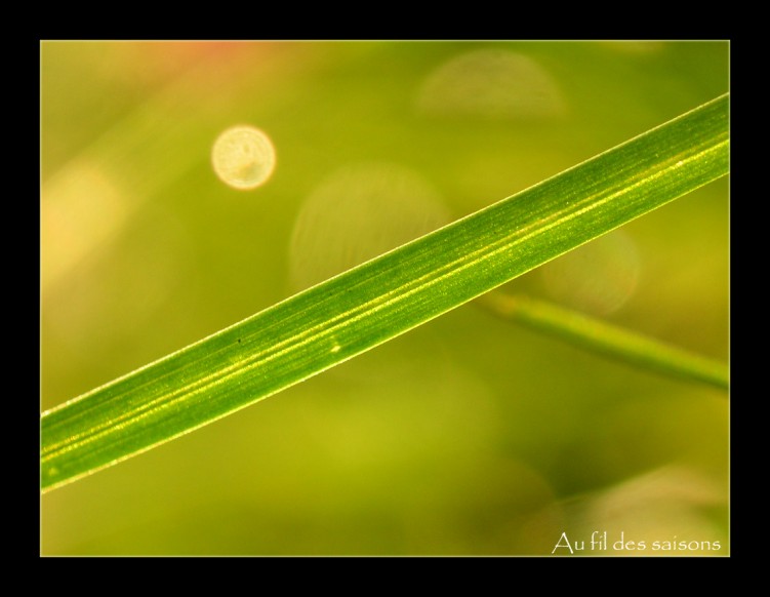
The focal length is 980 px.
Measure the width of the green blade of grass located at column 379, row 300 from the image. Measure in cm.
0.5 cm
